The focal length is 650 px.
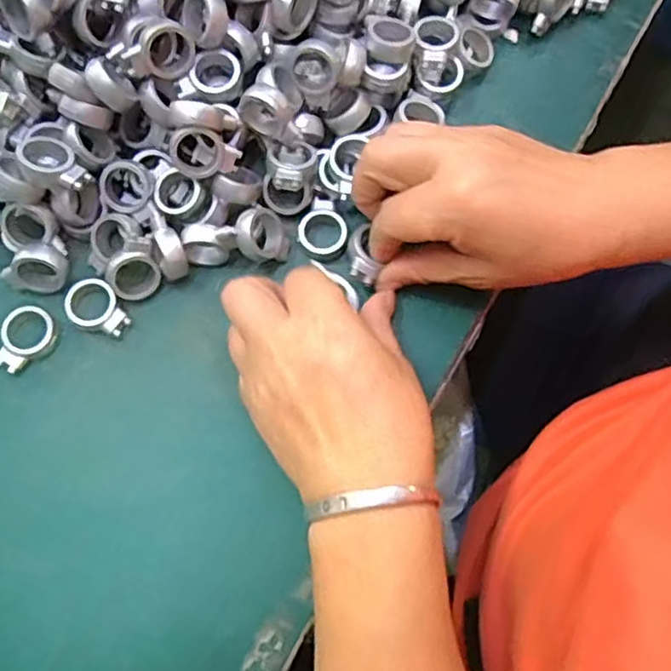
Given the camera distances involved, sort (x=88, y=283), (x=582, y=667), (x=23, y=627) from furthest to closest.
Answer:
(x=88, y=283) → (x=23, y=627) → (x=582, y=667)

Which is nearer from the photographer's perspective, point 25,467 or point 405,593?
point 405,593

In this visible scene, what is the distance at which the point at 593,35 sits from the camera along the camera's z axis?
383 mm

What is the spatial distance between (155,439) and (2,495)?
0.251 ft

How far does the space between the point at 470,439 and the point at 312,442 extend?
31.4cm

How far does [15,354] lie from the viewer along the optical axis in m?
0.323

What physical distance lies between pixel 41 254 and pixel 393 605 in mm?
233

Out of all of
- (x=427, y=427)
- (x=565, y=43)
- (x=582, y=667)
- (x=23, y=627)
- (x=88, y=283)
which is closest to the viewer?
(x=582, y=667)

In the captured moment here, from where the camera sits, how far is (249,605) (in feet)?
0.986

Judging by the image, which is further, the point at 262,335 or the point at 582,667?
the point at 262,335

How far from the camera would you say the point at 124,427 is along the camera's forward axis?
1.057 ft

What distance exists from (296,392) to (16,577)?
16.3 cm

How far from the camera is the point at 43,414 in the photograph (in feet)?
1.060

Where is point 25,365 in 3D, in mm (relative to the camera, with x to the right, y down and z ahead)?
(-156, 15, 327)

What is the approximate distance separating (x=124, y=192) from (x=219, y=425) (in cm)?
13.5

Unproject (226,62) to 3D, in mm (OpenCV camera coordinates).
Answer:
(-56, -140, 333)

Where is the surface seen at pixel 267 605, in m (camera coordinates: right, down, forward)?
(-0.031, 0.125, 0.301)

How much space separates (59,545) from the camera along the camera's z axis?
0.306 m

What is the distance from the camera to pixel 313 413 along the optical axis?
0.264 m

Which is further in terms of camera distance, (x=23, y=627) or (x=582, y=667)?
(x=23, y=627)

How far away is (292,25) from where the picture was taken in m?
0.329

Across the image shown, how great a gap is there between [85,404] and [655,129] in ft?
3.449

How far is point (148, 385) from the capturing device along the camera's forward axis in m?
0.328
